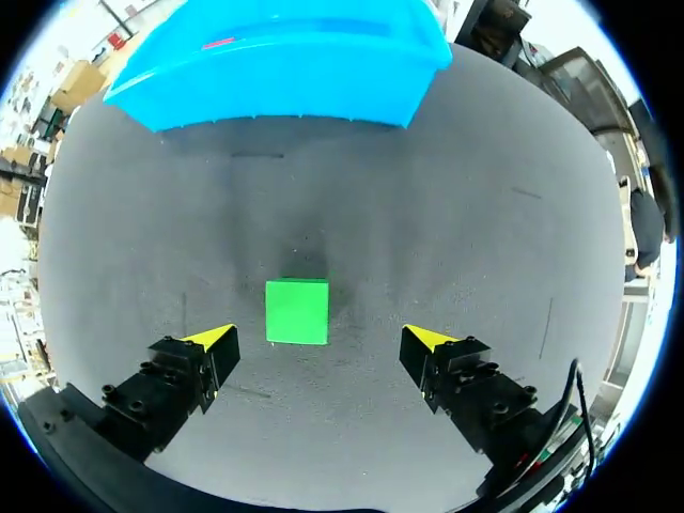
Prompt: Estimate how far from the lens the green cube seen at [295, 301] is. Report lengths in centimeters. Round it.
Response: About 10 cm.

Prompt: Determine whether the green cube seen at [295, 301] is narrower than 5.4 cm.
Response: Yes.

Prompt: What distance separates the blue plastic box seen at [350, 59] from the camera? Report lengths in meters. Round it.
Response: About 0.08 m.

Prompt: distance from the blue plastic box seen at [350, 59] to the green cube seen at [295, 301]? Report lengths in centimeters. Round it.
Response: About 12 cm.

